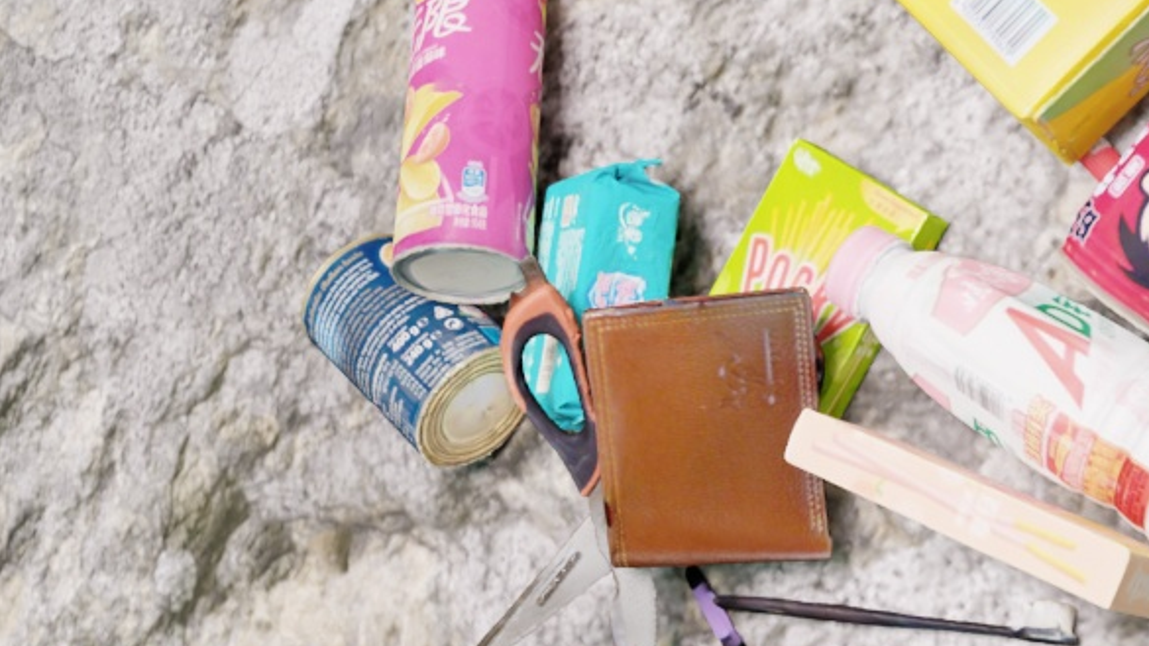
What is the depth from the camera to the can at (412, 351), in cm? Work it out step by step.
Edges: (329, 261), (508, 440)
True span across the view ≈ 13.1 cm
Span in the image = √((508 − 329)² + (440 − 261)²) = 253 px
Focal length ≈ 1800 px
Distance = focal length × true span / span in the image = 1800 × 13.1 / 253 = 93.2 cm
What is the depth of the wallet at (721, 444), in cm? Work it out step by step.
Edges: (705, 296), (705, 565)
True span across the view ≈ 11.7 cm
Span in the image = 565 − 296 = 269 px
Distance = focal length × true span / span in the image = 1800 × 11.7 / 269 = 78.3 cm
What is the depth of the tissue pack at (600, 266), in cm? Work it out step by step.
Edges: (612, 163), (579, 429)
True span across the view ≈ 12.9 cm
Span in the image = √((612 − 579)² + (429 − 163)²) = 268 px
Distance = focal length × true span / span in the image = 1800 × 12.9 / 268 = 86.6 cm
